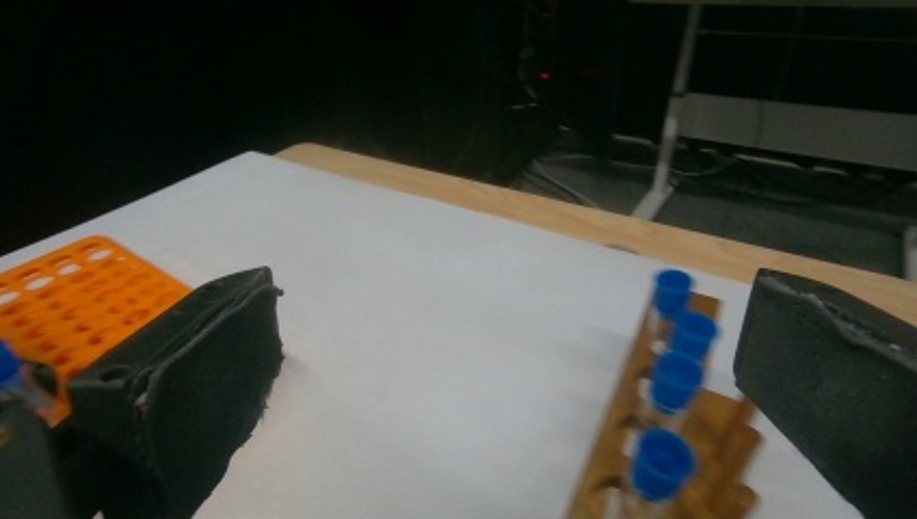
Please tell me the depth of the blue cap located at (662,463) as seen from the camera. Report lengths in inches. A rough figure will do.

6 in

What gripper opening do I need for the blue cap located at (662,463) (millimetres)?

20 mm

